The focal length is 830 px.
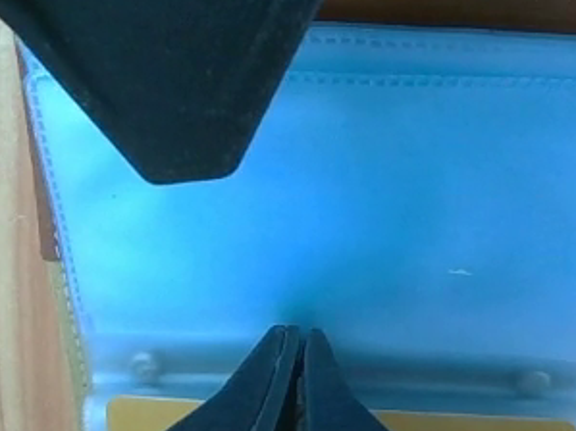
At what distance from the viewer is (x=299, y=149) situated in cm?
13.0

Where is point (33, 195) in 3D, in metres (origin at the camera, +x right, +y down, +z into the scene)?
(-0.045, -0.004, 0.152)

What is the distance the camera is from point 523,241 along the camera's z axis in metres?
0.133

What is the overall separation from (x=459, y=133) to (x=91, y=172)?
0.194ft

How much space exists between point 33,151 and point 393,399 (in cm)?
7.8

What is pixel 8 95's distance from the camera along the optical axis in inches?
5.71

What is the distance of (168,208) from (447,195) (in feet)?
0.149

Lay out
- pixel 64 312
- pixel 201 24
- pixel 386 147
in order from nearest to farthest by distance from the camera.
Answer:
pixel 201 24 → pixel 386 147 → pixel 64 312

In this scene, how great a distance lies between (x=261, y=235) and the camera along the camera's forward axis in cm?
13.8

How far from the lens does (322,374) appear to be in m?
0.115

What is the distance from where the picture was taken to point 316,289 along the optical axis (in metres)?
0.142

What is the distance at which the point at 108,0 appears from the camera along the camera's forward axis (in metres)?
0.080

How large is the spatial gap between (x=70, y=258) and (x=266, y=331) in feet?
0.121

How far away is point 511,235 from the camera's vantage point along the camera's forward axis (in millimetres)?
133

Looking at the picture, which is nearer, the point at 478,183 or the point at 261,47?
the point at 261,47

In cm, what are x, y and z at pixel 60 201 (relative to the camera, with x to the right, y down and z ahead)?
(-3.8, -0.2, 14.1)

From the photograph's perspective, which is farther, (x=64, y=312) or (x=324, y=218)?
(x=64, y=312)

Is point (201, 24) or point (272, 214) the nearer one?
point (201, 24)

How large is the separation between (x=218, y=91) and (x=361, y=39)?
0.041 m

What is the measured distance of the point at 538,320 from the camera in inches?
5.51

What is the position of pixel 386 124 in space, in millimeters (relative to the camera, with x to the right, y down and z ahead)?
(15, -14, 127)

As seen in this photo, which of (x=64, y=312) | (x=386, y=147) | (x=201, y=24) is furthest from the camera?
(x=64, y=312)
